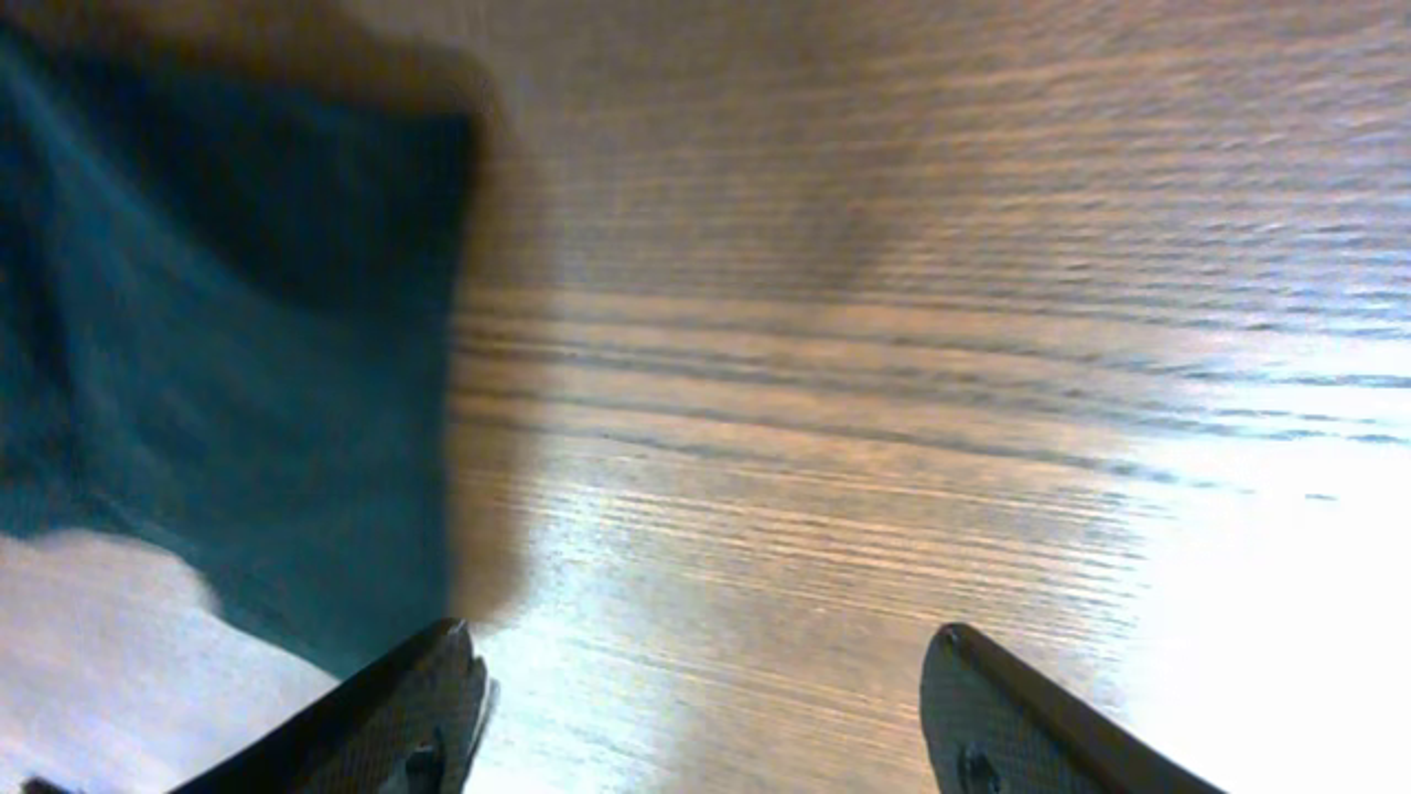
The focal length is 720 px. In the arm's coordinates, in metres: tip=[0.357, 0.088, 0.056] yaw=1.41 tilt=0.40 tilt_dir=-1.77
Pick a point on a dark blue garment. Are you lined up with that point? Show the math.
Dark blue garment: at (232, 210)
Going straight down, the gripper lands at: (821, 446)
Error right in the image: about -0.154 m
Error up in the image: about 0.039 m
Image right, in the arm's axes = (cos(yaw), sin(yaw)) = (cos(1.41), sin(1.41)) = (0.160, 0.987)
Image up, in the arm's axes = (-sin(yaw), cos(yaw)) = (-0.987, 0.160)
Move = error right * image right + error up * image up = -0.154 * (0.160, 0.987) + 0.039 * (-0.987, 0.160) = (-0.063, -0.146) m
Goal = tip + move = (0.357, 0.088) + (-0.063, -0.146) = (0.294, -0.058) m
Length of the move = sqrt((-0.063)^2 + (-0.146)^2) = 0.159 m
Lined up (within 0.02 m)? 0.159 >= 0.02, so no
